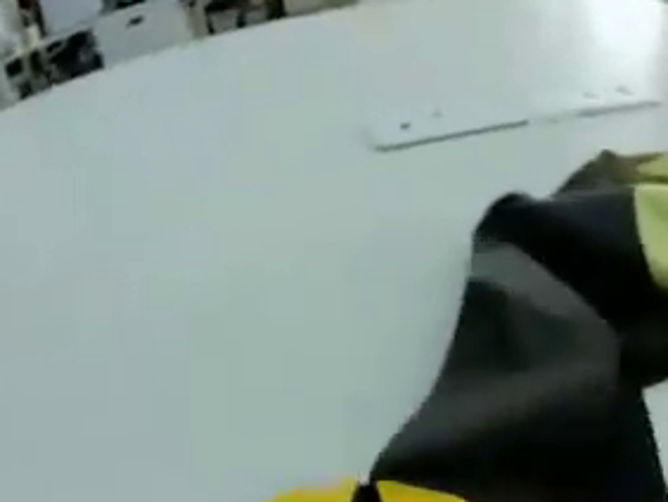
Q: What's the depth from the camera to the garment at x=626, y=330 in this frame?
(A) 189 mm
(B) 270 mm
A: (A) 189 mm
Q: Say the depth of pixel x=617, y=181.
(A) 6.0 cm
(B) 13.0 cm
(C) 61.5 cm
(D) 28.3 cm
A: (D) 28.3 cm
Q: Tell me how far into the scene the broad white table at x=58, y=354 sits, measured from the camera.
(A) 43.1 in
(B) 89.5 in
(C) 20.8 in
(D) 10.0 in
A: (D) 10.0 in
